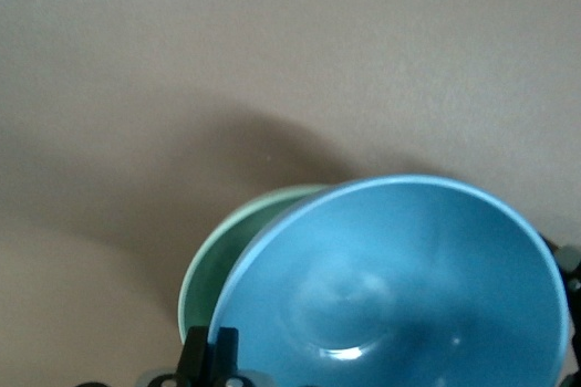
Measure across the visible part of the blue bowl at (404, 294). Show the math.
Real size: about 11.5 cm
Opposite edges: (253, 241), (560, 364)
Apparent size = sqrt((560 - 253)^2 + (364 - 241)^2) = 331 px
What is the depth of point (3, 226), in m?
0.25
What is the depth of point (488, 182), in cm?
24.6
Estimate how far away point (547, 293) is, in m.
0.14
